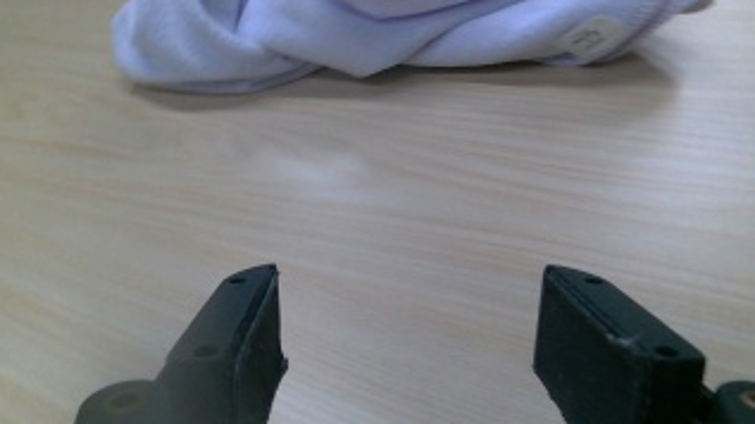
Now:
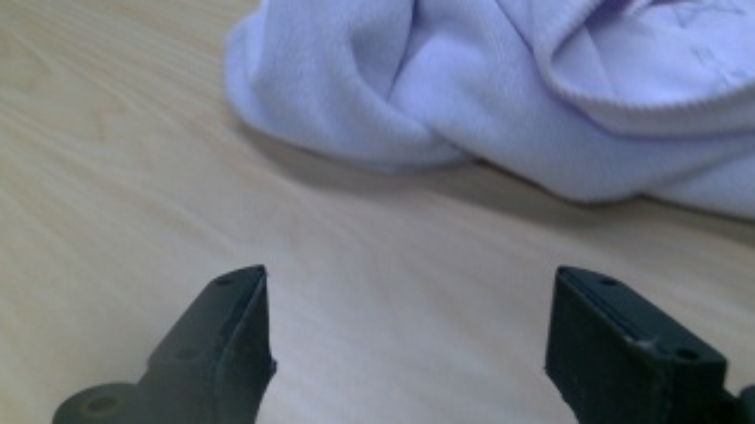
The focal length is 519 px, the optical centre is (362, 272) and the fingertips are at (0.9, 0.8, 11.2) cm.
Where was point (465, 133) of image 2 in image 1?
[285, 41]
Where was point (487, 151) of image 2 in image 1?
[301, 51]
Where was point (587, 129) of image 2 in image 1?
[357, 19]
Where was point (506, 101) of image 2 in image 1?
[305, 11]
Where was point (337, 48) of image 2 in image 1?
out of view
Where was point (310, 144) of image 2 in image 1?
[182, 77]
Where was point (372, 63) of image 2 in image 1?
[216, 10]
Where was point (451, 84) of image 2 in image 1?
[270, 11]
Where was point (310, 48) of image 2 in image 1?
[171, 5]
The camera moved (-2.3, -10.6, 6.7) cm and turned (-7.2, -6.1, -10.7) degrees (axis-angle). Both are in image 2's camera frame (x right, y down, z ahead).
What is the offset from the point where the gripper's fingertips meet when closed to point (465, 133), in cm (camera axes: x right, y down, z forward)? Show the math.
Same point in image 1: (285, 41)
Lens distortion: small
With the camera's turn undone = (285, 41) rotated by (7.2, 6.1, 10.7) degrees = (390, -46)
Disparity in y = -46 − 133 = -179 px
Pixels from centre = -46 − 272 = -318 px
Depth = (focal length × move down − pixels from centre × move ahead) / disparity = (519 × (-10.6) − (-318) × 6.7) / (-179) = (-5501.4 − (-2130.6)) / (-179) = -3370.8 / (-179) = 18.8 cm
Right of the camera = (x − centre x) × depth / focal length = (465 − 362) × 18.8 / 519 = 3.7 cm
Down from the camera = (y − centre y) × depth / focal length = (133 − 272) × 18.8 / 519 = -5.0 cm
From the fingertips = (right, down, depth) − fingertips = (3.7, -5.0, 18.8) − (0.9, 0.8, 11.2) = (2.8, -5.8, 7.6) cm
Is that point where the fingertips would close? no
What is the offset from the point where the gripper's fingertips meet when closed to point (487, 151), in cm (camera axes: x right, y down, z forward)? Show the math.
Same point in image 1: (301, 51)
Lens distortion: small
With the camera's turn undone = (301, 51) rotated by (7.2, 6.1, 10.7) degrees = (405, -33)
Disparity in y = -33 − 151 = -184 px
Pixels from centre = -33 − 272 = -305 px
Depth = (focal length × move down − pixels from centre × move ahead) / disparity = (519 × (-10.6) − (-305) × 6.7) / (-184) = (-5501.4 − (-2043.5)) / (-184) = -3457.9 / (-184) = 18.8 cm
Right of the camera = (x − centre x) × depth / focal length = (487 − 362) × 18.8 / 519 = 4.5 cm
Down from the camera = (y − centre y) × depth / focal length = (151 − 272) × 18.8 / 519 = -4.4 cm
From the fingertips = (right, down, depth) − fingertips = (4.5, -4.4, 18.8) − (0.9, 0.8, 11.2) = (3.6, -5.2, 7.6) cm
Is that point where the fingertips would close? no
